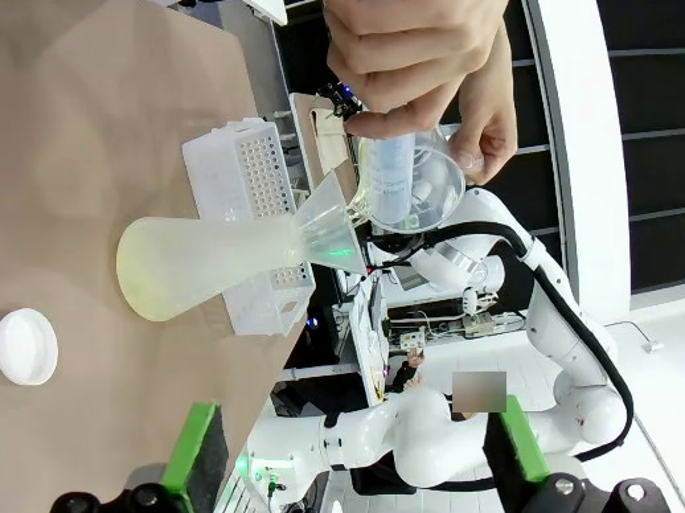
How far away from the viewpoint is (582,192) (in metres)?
4.136

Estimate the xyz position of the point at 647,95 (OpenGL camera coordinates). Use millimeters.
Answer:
(2888, 1574, -3754)

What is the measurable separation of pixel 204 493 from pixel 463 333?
4916 millimetres

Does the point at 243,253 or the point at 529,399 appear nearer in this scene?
the point at 243,253

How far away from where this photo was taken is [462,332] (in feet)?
15.822

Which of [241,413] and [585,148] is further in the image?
[585,148]

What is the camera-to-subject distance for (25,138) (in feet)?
1.023

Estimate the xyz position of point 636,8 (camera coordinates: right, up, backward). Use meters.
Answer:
(2.750, 2.393, -3.502)

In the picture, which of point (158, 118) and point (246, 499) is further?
point (246, 499)

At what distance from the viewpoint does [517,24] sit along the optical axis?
383.6 cm

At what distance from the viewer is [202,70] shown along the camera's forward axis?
676mm

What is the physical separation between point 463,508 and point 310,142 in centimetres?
246.2

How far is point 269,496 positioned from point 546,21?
431.7 centimetres

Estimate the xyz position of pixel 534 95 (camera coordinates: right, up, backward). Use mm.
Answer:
(1789, 1525, -4083)

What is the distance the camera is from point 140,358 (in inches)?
16.70

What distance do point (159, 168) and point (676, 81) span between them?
492.8cm

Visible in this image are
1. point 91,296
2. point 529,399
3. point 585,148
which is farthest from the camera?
point 585,148

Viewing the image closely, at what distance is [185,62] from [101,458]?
1.717 ft

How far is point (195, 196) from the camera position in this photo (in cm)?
59.3

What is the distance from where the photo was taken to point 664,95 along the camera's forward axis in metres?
3.718

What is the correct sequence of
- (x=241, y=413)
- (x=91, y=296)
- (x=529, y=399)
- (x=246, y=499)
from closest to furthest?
(x=91, y=296) → (x=241, y=413) → (x=246, y=499) → (x=529, y=399)

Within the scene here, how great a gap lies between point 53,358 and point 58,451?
0.070 metres

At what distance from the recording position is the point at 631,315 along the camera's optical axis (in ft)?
14.426
